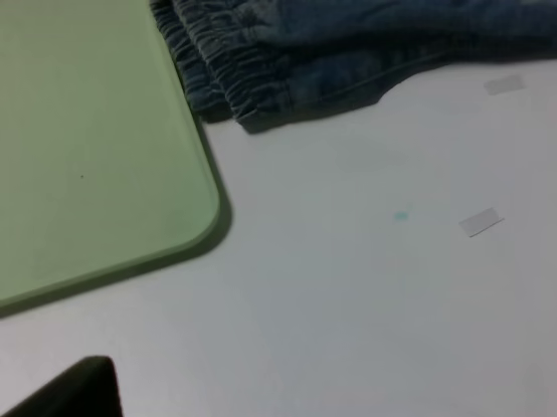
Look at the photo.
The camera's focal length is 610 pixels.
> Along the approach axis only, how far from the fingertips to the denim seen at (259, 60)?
about 30 cm
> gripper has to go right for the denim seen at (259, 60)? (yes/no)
no
